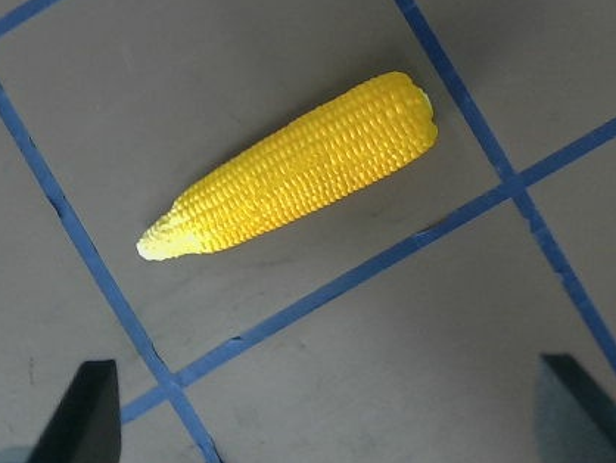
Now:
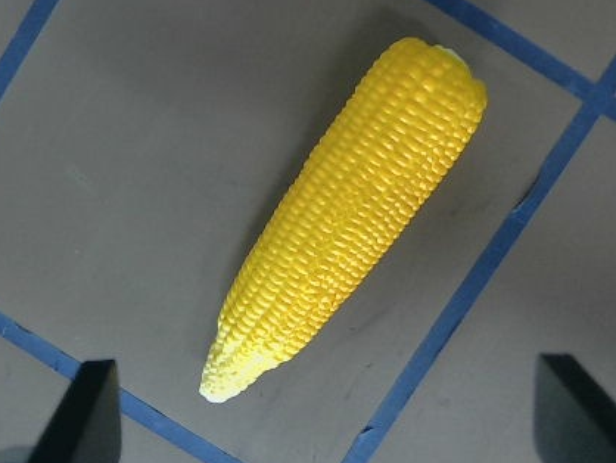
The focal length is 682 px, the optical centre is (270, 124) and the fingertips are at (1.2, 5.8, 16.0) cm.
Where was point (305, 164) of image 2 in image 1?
[290, 123]
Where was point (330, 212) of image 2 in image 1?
[291, 160]
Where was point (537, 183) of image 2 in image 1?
[442, 223]
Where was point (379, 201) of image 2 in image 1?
[327, 169]
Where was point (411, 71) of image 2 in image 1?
[393, 93]
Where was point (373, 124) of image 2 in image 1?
[349, 116]
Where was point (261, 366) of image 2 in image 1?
[189, 246]
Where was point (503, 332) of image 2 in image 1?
[366, 317]
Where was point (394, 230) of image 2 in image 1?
[327, 197]
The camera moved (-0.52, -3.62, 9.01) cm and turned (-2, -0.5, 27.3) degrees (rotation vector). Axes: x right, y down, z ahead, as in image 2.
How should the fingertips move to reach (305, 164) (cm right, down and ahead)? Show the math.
Match in image 1: (290, 123)
Lens distortion: small
Corrected for the turn = (290, 123) rotated by (2, 0.5, -27.3) degrees = (287, 90)
Shift in y = 90 - 164 = -74 px
Pixels from centre = 90 - 124 = -34 px
Depth = (focal length * move down - pixels from centre * move ahead) / shift = (682 * (-3.62) - (-34) * 9.01) / (-74) = (-2468.84 - (-306.34)) / (-74) = -2162.5 / (-74) = 29.2 cm
Right of the camera = (x - centre x) * depth / focal length = (305 - 270) * 29.2 / 682 = 1.5 cm
Down from the camera = (y - centre y) * depth / focal length = (164 - 124) * 29.2 / 682 = 1.7 cm
Offset = (right, down, depth) - fingertips = (1.5, 1.7, 29.2) - (1.2, 5.8, 16.0) = (0.3, -4.1, 13.2) cm
Between the fingers? no
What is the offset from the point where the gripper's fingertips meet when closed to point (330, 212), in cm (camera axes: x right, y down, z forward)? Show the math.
Match in image 1: (291, 160)
Lens distortion: small
Corrected for the turn = (291, 160) rotated by (2, 0.5, -27.3) degrees = (305, 122)
Shift in y = 122 - 212 = -90 px
Pixels from centre = 122 - 124 = -2 px
Depth = (focal length * move down - pixels from centre * move ahead) / shift = (682 * (-3.62) - (-2) * 9.01) / (-90) = (-2468.84 - (-18.02)) / (-90) = -2450.82 / (-90) = 27.2 cm
Right of the camera = (x - centre x) * depth / focal length = (330 - 270) * 27.2 / 682 = 2.4 cm
Down from the camera = (y - centre y) * depth / focal length = (212 - 124) * 27.2 / 682 = 3.5 cm
Offset = (right, down, depth) - fingertips = (2.4, 3.5, 27.2) - (1.2, 5.8, 16.0) = (1.2, -2.3, 11.2) cm
Between the fingers? no
